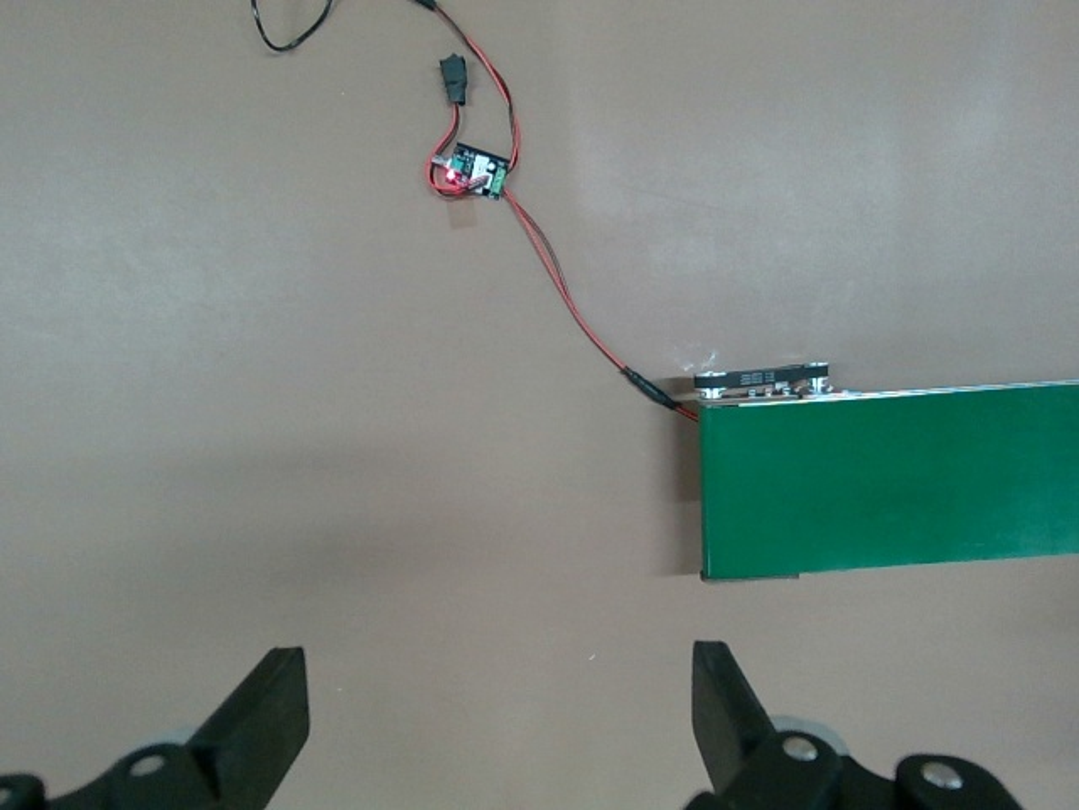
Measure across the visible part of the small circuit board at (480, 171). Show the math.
Physical size ~ 5.0 cm
Edge pixels: (449, 161), (503, 180)
Apparent size = sqrt((503 - 449)**2 + (180 - 161)**2) = 57 px
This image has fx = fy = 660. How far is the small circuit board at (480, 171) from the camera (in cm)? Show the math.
Depth = focal length * physical size / apparent size = 660 * 5.0 / 57 = 57.9 cm
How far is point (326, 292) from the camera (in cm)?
58.6
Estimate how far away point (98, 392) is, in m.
0.60
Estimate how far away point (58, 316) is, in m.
0.58
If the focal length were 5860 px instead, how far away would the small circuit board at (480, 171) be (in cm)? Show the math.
Depth = focal length * physical size / apparent size = 5860 * 5.0 / 57 = 514.0 cm
